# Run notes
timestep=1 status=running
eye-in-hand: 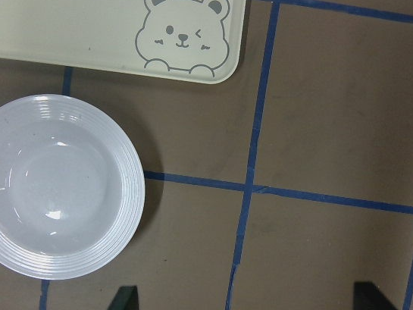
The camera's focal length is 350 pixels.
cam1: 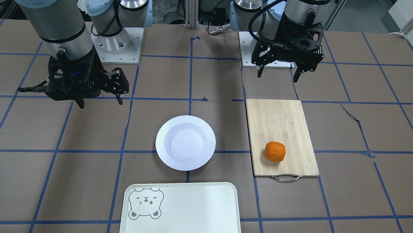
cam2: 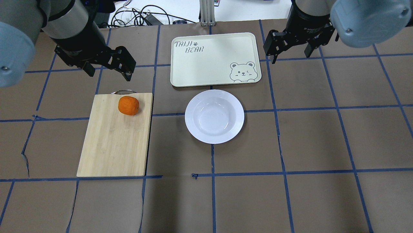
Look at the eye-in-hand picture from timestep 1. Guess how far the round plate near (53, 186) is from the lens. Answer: About 0.452 m
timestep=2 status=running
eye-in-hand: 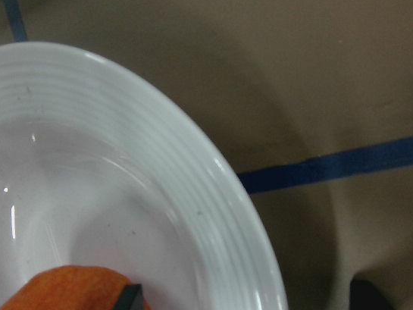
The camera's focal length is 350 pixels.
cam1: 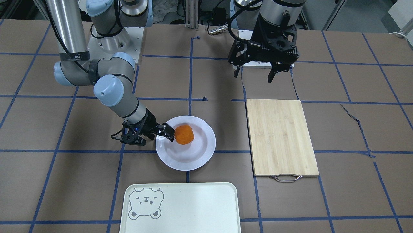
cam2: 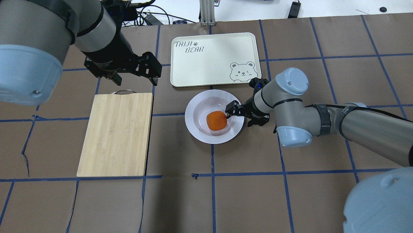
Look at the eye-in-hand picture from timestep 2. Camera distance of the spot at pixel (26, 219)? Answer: About 0.195 m
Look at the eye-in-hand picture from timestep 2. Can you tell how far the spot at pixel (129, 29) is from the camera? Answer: About 0.161 m
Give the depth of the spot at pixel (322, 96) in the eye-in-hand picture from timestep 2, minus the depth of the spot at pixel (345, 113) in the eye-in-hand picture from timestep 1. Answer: -0.315 m
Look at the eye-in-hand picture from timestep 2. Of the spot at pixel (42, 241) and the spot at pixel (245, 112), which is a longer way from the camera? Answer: The spot at pixel (42, 241)
